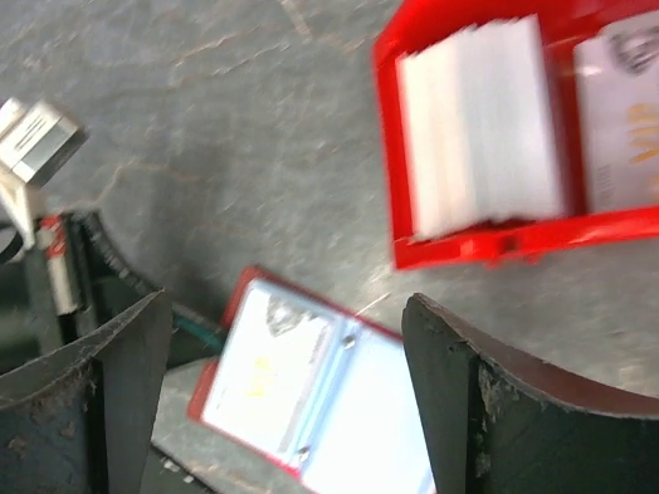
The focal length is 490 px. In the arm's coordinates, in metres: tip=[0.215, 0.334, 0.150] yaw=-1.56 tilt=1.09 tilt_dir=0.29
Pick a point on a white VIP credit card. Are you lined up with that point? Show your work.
White VIP credit card: pixel (636, 74)
Spot straight below the gripper: (402, 307)
Gap right in the picture ≈ 0.116 m
Gap up in the picture ≈ 0.104 m
Picture right, in the arm's axes = (cos(yaw), sin(yaw)) = (cos(-1.56), sin(-1.56)) = (0.011, -1.000)
Picture up, in the arm's axes = (-sin(yaw), cos(yaw)) = (1.000, 0.011)
Move = gap right × picture right + gap up × picture up = 0.116 × (0.011, -1.000) + 0.104 × (1.000, 0.011) = (0.105, -0.115) m
Target = tip + move = (0.215, 0.334) + (0.105, -0.115) = (0.320, 0.219) m
Distance to move = √(0.105² + (-0.115)²) = 0.156 m
Lined up (within 0.02 m)? 0.156 ≥ 0.02, so no
